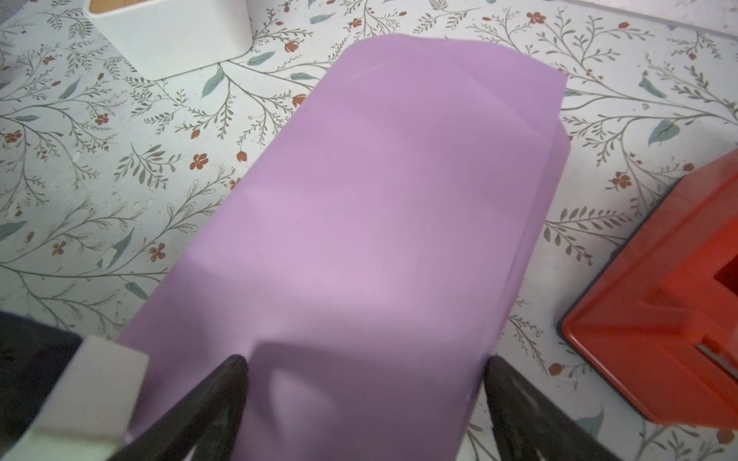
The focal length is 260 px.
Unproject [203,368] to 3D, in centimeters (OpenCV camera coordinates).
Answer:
(-6.1, 5.0, 9.6)

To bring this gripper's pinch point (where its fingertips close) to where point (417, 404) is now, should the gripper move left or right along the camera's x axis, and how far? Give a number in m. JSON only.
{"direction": "right", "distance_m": 0.017}

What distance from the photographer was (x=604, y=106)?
0.220 metres

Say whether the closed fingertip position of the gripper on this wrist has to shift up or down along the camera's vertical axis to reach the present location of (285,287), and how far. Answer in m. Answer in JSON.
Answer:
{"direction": "up", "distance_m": 0.028}

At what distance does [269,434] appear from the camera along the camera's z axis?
0.088m

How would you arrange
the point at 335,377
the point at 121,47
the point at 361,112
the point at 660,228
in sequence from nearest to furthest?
the point at 335,377, the point at 361,112, the point at 660,228, the point at 121,47

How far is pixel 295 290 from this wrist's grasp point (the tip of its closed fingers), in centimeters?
4.0

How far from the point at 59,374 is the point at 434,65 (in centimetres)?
17.7

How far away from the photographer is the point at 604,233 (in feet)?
0.596

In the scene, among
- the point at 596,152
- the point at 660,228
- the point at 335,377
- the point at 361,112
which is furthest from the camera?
the point at 596,152

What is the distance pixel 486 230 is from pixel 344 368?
0.074m

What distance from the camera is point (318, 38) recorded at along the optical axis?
0.279 meters

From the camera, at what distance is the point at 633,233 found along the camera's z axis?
180 mm

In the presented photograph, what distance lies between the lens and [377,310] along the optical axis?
0.318 ft

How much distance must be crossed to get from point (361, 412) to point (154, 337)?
8.5 cm

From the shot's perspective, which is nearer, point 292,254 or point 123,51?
point 292,254

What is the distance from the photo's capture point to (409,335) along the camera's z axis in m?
0.094

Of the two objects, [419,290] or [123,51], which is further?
[123,51]

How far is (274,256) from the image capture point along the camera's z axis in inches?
4.21

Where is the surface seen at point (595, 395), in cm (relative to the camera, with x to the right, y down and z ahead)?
(13.3, 9.1, 14.9)

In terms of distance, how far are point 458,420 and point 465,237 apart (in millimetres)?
60

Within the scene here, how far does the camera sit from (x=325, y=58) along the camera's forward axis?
26.8cm

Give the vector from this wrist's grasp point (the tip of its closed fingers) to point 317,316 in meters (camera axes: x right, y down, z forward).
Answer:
(-0.019, -0.019, 0.002)

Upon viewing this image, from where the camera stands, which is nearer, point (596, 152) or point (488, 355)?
point (488, 355)

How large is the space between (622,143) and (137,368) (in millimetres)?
322

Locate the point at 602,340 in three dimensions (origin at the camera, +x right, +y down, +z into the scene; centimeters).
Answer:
(12.4, 5.6, 13.4)

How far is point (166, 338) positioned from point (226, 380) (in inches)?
1.54
